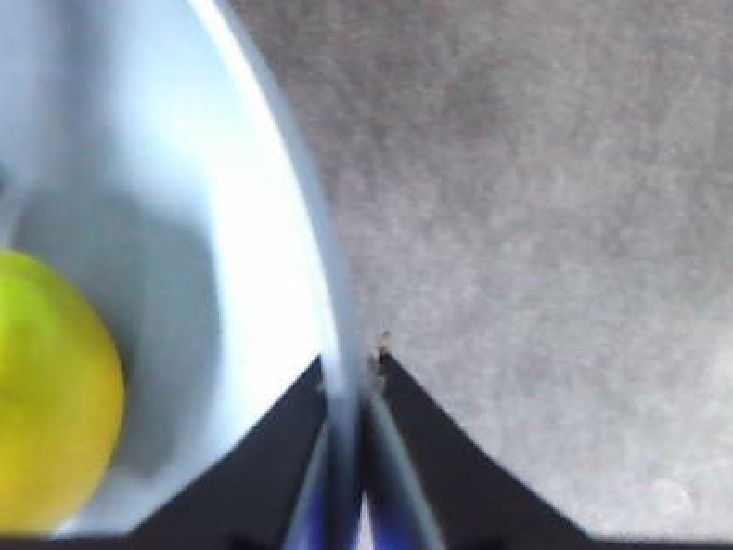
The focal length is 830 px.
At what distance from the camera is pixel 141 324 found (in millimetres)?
178

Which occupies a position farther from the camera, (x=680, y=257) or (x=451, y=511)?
(x=680, y=257)

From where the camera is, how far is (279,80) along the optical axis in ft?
0.846

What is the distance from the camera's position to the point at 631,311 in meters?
0.206

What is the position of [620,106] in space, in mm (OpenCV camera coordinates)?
(62, -41, 204)

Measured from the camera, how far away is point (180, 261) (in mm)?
167

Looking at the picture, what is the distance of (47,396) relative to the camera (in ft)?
0.521

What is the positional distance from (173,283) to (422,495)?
9.4cm

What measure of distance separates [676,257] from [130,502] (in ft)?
0.441

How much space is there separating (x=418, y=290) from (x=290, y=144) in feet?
0.430

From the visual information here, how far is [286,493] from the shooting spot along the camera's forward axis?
0.291 ft

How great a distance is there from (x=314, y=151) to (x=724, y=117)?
115 millimetres

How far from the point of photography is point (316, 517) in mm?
102

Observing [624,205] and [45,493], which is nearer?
[45,493]

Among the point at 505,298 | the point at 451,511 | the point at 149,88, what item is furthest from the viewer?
the point at 505,298

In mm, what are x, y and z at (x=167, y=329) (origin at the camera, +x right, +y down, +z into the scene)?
(-41, 11, 172)

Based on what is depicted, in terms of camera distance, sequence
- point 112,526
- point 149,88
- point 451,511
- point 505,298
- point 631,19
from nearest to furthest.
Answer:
point 451,511
point 149,88
point 112,526
point 631,19
point 505,298

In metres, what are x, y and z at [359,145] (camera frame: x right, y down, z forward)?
(-0.002, -0.038, 0.244)

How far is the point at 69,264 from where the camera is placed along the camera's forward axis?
191mm

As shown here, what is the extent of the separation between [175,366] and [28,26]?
8.0cm

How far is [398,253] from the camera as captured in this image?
23.9 cm

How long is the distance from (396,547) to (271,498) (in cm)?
2.2
